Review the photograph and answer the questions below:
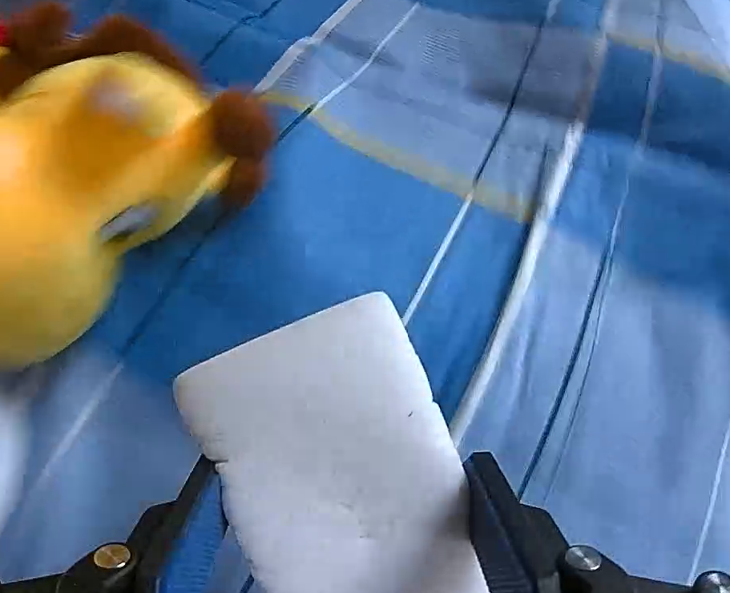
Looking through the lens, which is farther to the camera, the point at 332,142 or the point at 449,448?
the point at 332,142

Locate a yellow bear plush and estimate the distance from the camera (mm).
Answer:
(20,171), 114 mm

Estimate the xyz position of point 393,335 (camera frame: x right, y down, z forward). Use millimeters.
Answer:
(7, 9, 114)

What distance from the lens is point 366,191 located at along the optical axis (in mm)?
227

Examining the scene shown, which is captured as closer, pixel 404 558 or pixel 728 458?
pixel 404 558

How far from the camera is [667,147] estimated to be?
23.0 cm

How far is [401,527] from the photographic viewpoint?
96 mm

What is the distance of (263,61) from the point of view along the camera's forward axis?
259 millimetres

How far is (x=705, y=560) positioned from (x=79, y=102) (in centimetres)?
29.7

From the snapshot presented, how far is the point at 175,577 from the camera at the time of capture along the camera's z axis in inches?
2.79

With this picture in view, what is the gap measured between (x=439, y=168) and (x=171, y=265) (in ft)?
0.45

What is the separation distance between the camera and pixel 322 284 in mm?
202

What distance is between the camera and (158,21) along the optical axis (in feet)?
0.85

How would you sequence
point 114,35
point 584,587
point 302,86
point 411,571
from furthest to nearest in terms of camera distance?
point 302,86
point 114,35
point 411,571
point 584,587

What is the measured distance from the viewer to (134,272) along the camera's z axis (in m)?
0.20

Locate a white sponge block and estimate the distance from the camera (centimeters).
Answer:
(332, 459), 10.1 centimeters

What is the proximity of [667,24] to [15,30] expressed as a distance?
367mm

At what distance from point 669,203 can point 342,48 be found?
0.21 meters

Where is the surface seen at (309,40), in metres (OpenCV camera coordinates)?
(-0.033, -0.160, 0.275)
